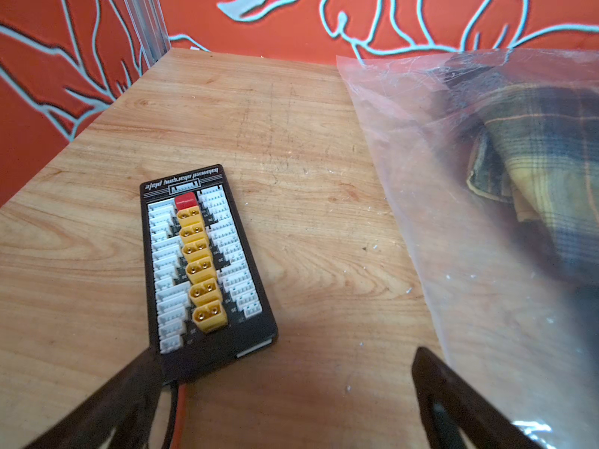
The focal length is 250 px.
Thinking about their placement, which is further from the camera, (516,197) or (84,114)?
(84,114)

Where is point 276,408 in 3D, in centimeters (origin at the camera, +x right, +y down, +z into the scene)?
(-1.3, 9.3, 13.7)

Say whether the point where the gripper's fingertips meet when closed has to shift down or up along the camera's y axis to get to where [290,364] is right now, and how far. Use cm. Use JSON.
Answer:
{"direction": "down", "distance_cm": 2.9}

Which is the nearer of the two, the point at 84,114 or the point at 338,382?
the point at 338,382

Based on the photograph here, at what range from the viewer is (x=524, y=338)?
0.168 metres

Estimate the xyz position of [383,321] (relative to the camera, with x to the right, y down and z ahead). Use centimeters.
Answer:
(5.4, 5.9, 16.8)

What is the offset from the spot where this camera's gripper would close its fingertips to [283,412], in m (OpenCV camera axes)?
(-0.003, 0.046, 0.040)

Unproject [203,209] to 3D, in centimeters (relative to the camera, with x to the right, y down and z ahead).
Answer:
(-7.5, -1.1, 19.1)

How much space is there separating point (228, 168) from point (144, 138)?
0.354ft

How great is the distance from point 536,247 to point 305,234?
6.64 inches

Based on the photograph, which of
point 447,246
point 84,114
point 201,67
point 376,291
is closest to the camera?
point 376,291

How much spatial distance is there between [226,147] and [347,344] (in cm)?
20.6

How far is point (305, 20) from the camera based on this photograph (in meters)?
0.363

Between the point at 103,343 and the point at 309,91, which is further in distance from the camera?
the point at 309,91

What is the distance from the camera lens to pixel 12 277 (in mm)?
166

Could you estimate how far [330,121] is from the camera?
294 millimetres

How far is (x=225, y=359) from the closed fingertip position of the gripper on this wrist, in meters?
0.057

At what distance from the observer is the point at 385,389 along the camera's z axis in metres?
0.146

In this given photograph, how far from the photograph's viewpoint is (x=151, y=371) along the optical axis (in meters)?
0.092

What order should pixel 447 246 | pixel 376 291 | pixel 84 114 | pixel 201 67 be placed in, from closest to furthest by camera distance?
1. pixel 376 291
2. pixel 447 246
3. pixel 84 114
4. pixel 201 67

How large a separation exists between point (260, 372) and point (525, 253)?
0.694 ft

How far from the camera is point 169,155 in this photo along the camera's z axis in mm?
248

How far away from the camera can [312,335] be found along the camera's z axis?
0.525ft

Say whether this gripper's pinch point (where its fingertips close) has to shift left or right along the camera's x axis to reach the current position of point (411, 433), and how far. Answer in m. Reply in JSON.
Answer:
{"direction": "right", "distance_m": 0.063}

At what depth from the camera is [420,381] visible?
0.308 ft

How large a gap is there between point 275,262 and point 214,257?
4.4 cm

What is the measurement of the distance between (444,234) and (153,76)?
1.334 feet
